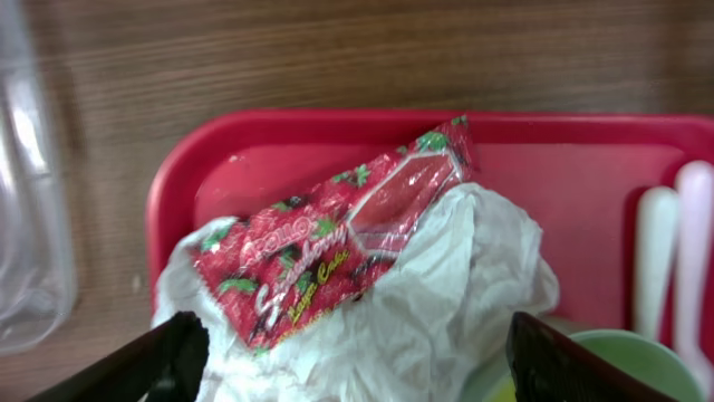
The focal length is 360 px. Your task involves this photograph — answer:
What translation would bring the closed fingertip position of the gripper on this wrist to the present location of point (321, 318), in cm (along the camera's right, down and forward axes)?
(-1.5, 1.9, 6.7)

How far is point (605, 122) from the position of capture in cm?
17.6

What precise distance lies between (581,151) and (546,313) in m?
0.09

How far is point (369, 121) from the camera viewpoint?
6.29 inches

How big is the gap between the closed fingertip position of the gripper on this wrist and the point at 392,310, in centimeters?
6.7

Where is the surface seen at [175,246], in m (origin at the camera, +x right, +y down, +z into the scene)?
(-0.079, 0.019, 0.158)

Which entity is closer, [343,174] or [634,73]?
[343,174]

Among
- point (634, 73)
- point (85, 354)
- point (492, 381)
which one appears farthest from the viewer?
point (634, 73)

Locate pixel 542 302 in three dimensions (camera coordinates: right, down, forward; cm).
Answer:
(8.9, 4.8, 17.2)

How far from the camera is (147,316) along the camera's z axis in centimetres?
16.9

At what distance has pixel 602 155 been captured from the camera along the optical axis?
0.19 meters

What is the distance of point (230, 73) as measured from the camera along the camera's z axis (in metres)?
0.16

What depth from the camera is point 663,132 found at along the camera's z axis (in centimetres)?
18.6

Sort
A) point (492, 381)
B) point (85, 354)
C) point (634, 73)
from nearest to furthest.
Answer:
point (492, 381) < point (85, 354) < point (634, 73)

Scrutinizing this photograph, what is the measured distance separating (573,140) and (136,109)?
0.693 ft

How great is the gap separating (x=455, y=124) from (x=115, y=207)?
159 millimetres

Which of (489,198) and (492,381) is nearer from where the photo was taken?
(492,381)

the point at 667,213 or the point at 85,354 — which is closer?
the point at 85,354

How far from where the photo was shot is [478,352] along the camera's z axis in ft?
0.51

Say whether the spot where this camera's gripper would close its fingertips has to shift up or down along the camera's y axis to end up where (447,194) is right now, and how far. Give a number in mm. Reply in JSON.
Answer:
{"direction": "up", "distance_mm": 37}

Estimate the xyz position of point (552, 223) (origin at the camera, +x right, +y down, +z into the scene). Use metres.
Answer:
(0.104, 0.012, 0.191)

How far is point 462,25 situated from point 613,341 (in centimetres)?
15.7

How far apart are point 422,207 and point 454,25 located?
0.09 metres

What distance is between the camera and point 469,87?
0.589 ft

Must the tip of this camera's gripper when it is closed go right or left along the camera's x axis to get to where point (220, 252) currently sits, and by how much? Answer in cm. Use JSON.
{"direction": "left", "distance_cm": 5.8}

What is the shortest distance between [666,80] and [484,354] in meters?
0.18

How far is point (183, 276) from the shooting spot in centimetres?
15.4
